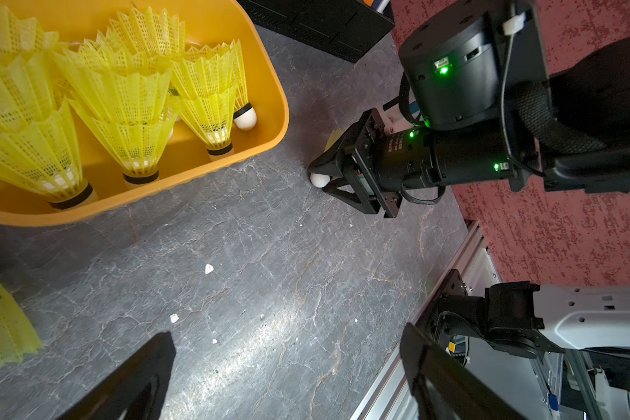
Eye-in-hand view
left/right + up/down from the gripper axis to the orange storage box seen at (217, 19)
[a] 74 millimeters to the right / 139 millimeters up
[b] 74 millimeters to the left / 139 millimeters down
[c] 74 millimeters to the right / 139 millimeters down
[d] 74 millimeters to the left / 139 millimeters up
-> d
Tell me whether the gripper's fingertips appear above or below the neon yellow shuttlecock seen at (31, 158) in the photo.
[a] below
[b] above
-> a
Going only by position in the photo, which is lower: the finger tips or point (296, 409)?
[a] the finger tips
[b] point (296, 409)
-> b
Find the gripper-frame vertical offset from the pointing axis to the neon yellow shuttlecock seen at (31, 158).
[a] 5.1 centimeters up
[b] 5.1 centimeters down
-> a
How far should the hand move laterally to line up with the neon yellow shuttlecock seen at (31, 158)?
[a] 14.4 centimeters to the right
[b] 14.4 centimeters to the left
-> b
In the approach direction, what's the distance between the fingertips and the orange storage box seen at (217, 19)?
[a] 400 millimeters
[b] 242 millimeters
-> b
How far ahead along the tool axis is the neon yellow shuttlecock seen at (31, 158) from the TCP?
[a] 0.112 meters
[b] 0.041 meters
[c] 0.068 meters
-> c
